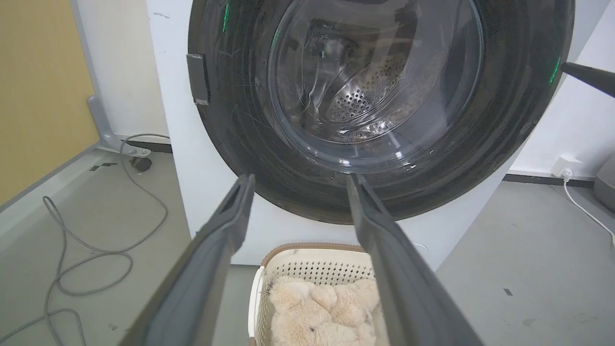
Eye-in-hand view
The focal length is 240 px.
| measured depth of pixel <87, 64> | 768 millimeters. |
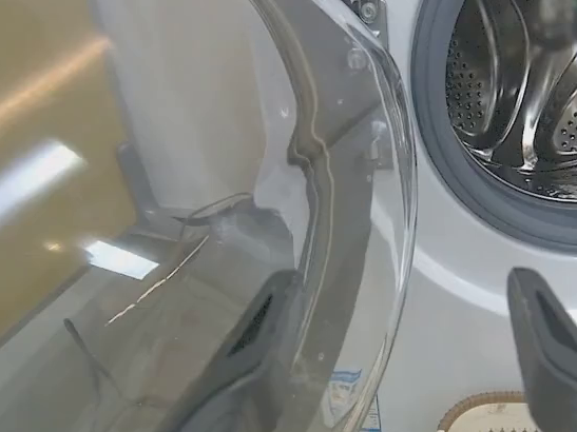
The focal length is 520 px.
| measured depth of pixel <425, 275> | 504 millimeters. |
